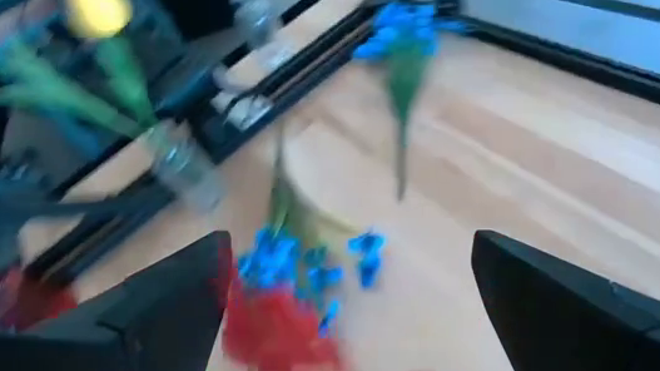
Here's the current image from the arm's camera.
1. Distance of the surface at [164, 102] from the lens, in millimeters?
about 493 millimeters
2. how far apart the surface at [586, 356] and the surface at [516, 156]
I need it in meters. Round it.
about 0.42 meters
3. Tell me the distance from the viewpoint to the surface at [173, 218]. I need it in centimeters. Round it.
about 57 centimeters
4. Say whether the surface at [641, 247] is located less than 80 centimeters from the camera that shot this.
yep
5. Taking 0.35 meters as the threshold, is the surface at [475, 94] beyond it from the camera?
yep
